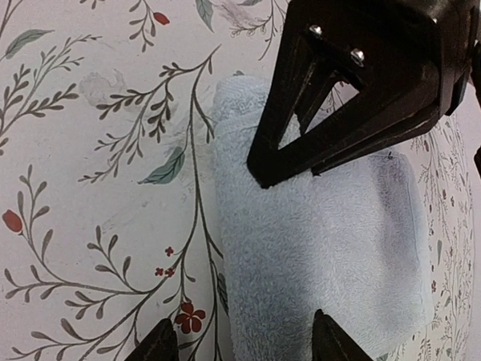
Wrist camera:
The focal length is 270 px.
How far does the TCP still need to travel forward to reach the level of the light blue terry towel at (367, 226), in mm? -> 80 mm
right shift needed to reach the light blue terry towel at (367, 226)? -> Yes
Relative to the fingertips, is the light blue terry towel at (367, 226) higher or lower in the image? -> Higher
